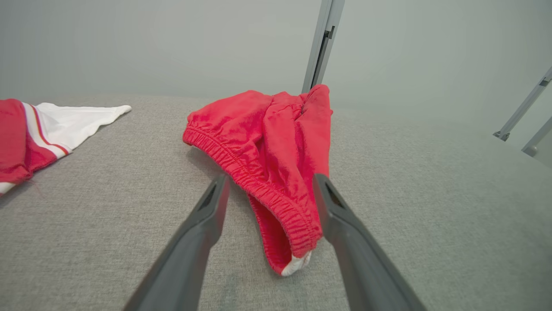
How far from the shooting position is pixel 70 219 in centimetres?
16.6

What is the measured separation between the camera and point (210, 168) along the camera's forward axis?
23.0 centimetres

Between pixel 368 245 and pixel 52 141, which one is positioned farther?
pixel 52 141

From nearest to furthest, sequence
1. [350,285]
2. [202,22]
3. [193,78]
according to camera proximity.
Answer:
1. [350,285]
2. [202,22]
3. [193,78]

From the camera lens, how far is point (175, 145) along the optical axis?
0.256 metres

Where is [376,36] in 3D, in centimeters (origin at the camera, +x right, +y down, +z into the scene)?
(30.9, -34.2, 62.9)

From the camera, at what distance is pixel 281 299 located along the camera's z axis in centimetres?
14.6

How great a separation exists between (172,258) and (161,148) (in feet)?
0.699

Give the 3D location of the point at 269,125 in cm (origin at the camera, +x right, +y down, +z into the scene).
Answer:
(-0.5, -2.8, 24.0)

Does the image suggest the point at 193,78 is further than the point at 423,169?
Yes

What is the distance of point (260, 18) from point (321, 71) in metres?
0.239

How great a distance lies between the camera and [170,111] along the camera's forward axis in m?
0.335

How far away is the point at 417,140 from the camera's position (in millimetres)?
380

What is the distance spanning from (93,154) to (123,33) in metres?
0.456

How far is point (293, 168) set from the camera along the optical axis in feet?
0.594

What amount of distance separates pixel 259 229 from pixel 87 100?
1.210 feet

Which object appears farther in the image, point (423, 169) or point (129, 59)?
point (129, 59)

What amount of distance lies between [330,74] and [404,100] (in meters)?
0.318

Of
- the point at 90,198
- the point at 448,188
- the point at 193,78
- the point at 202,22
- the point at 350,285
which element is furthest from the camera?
the point at 193,78

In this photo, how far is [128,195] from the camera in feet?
0.627

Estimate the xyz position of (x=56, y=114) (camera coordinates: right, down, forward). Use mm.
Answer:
(-298, -50, 280)

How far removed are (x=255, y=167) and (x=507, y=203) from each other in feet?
1.153

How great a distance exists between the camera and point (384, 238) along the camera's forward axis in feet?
0.629
